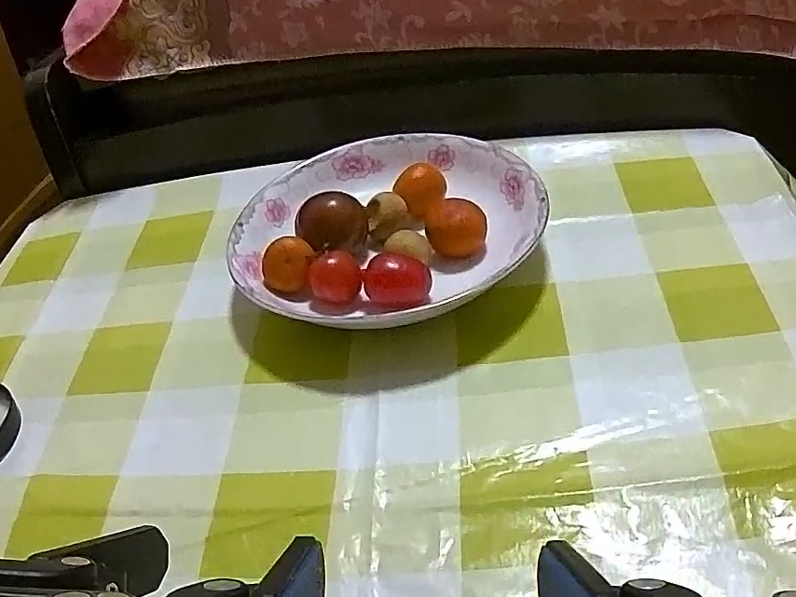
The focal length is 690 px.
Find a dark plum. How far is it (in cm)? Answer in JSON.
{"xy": [329, 221], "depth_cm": 37.6}
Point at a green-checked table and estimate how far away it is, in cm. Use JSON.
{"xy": [663, 402], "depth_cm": 30.6}
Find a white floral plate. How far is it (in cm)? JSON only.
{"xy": [518, 188], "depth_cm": 39.7}
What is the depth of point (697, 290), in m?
0.351
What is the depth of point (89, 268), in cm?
44.0
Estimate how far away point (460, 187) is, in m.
0.425
